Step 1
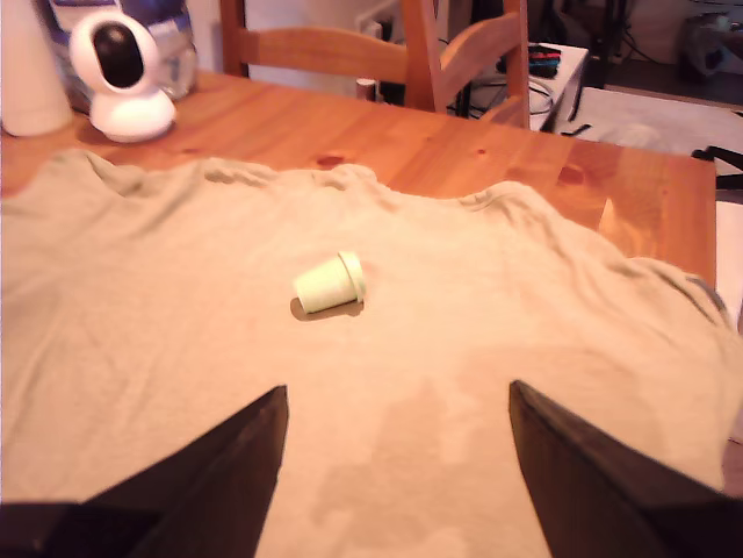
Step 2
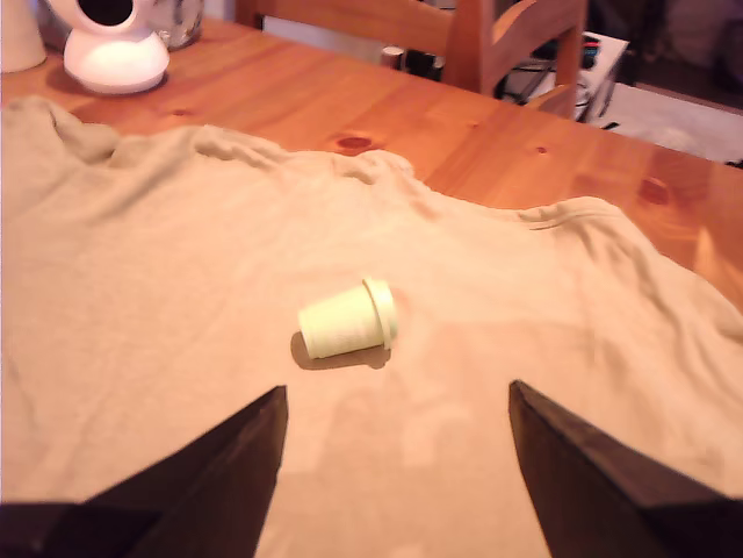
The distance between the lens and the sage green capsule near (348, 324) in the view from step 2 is 24 centimeters.
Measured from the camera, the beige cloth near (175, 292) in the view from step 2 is 27 centimeters away.
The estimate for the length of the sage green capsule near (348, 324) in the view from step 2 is 5 centimeters.
